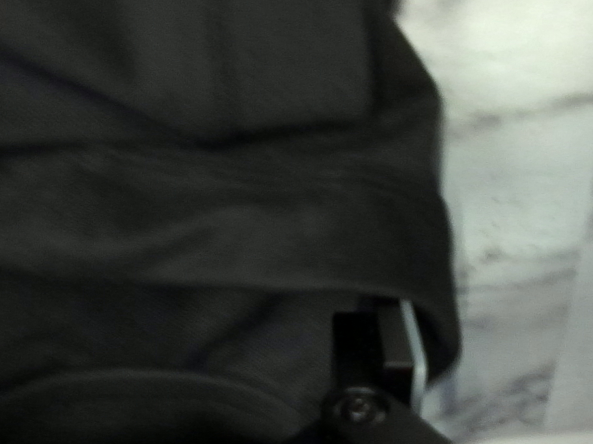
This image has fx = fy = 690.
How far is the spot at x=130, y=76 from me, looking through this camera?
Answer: 6 inches.
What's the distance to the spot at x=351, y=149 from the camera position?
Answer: 6 inches.
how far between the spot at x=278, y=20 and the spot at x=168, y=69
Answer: 1 inch.
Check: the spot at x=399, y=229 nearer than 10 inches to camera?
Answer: Yep.
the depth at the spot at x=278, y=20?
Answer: 6 inches.
